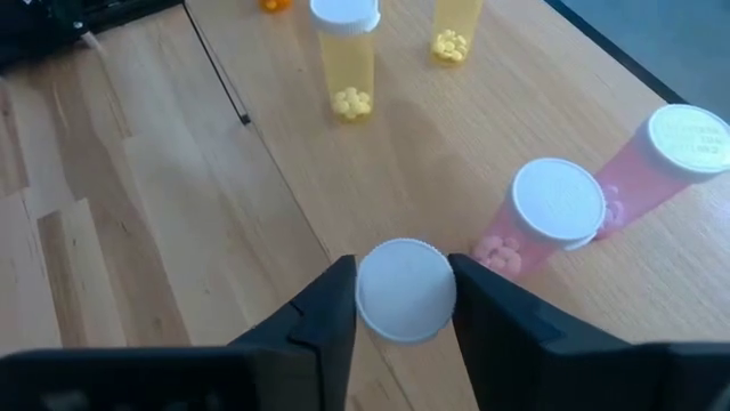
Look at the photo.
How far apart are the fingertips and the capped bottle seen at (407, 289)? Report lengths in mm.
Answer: The separation between the fingertips and the capped bottle seen at (407, 289) measures 17 millimetres.
